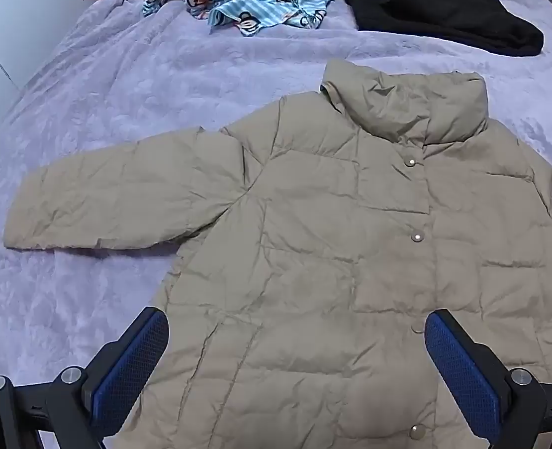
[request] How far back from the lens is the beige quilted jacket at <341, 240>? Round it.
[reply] The depth is 0.31m.
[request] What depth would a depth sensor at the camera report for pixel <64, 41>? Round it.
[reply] Looks like 0.61m.
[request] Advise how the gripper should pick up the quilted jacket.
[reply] Pinch a thick fold of the padded fabric gently and lift slowly, so the material isn't snagged or torn.
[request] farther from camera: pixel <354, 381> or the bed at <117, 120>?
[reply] Looks like the bed at <117, 120>.
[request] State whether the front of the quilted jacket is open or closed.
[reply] The front of the quilted jacket is closed.
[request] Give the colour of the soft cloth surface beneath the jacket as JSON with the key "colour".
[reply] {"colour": "lavender"}
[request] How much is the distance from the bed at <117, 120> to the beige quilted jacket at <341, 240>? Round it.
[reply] roughly 0.43m
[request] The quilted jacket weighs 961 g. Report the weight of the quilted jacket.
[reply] The quilted jacket weighs 961 g.
